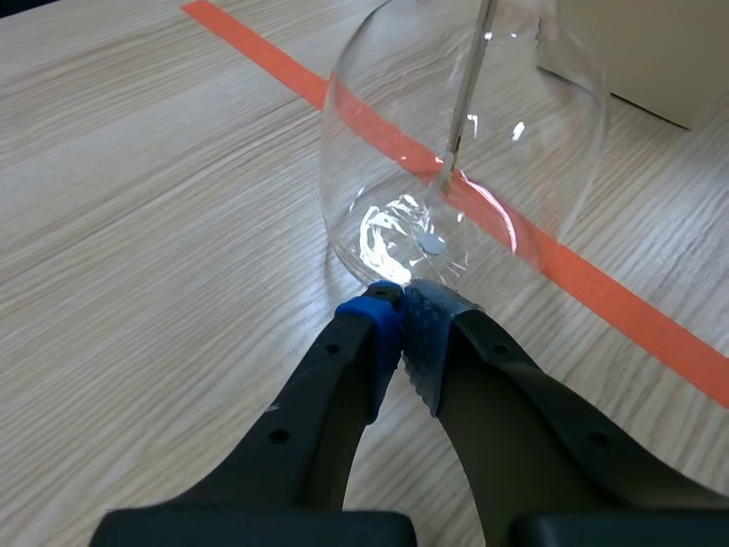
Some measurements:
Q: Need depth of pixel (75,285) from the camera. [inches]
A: 7.0 in
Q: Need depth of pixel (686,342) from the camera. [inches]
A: 6.7 in
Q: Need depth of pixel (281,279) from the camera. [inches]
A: 7.1 in
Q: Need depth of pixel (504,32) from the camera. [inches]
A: 11.4 in
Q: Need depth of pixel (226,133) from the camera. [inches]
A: 9.0 in
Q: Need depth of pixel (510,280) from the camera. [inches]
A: 7.2 in
